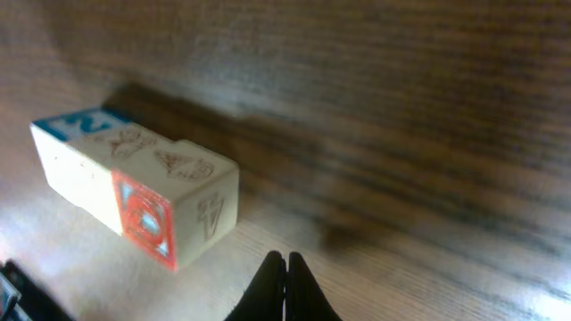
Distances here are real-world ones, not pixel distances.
The point at (121, 100) lies at a distance from the point at (225, 39) of about 7.2 centimeters.
Between the point at (508, 170) and the point at (121, 100), the one closer to the camera is the point at (508, 170).
The distance between the lens and the point at (442, 181) is 7.0 centimeters.
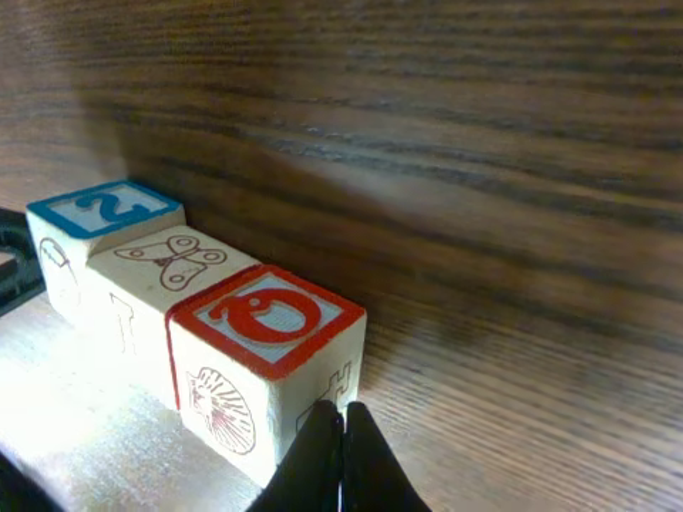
The point at (528, 120) lies at a distance from the point at (107, 445) of about 26.8 centimeters.
Between the point at (107, 445) and the point at (528, 120), the one closer to the camera is the point at (528, 120).
The distance between the lens and the point at (316, 100) is 9.1 centimeters.
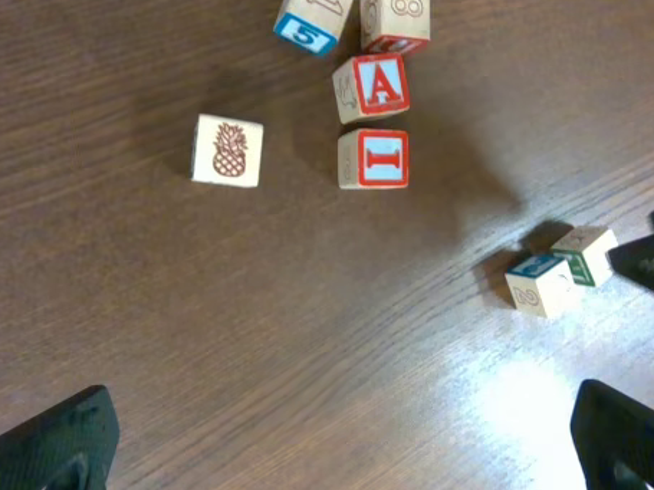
The point at (199, 168) lies at a distance from the point at (601, 444) of about 19.1 centimeters.
Between the point at (430, 305) and the point at (627, 188), the one closer to the camera is the point at (430, 305).
The distance between the lens and the point at (450, 309) is 30.5 centimeters.
